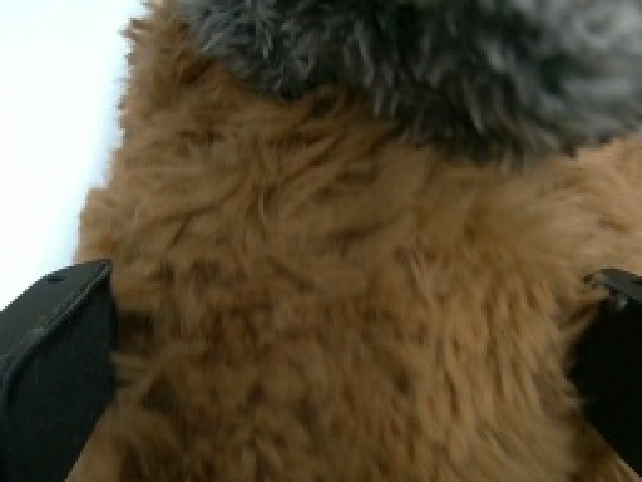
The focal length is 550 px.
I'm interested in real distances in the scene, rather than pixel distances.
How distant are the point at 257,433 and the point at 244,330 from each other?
1.7cm

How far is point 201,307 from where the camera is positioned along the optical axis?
9.1 cm

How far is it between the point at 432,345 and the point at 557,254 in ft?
0.089

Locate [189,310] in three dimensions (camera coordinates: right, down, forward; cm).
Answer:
(-2.3, 1.2, 9.2)

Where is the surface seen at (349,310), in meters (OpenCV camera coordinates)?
(0.005, 0.011, 0.089)

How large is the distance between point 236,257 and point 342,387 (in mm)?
28

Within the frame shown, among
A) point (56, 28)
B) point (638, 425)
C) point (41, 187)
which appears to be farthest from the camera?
point (56, 28)

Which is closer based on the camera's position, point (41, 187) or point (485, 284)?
point (485, 284)

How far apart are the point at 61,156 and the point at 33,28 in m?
0.068

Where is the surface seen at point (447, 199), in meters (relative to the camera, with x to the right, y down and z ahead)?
(0.021, -0.007, 0.091)

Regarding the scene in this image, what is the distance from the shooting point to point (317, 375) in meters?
0.087

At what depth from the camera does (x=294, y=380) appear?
0.087 meters

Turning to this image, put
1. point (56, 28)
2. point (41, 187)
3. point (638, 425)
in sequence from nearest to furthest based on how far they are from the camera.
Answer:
point (638, 425) → point (41, 187) → point (56, 28)

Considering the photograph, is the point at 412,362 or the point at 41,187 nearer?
the point at 412,362

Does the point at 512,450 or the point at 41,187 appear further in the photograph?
the point at 41,187

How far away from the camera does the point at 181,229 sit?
9.5cm

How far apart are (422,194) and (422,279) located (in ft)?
0.046

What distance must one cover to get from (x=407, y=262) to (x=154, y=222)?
0.148ft

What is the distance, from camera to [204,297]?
9.2 cm

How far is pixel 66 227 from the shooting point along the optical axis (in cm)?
20.6

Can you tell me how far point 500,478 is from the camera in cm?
8.6

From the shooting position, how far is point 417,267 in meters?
0.089

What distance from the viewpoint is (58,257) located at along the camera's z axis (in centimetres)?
20.1
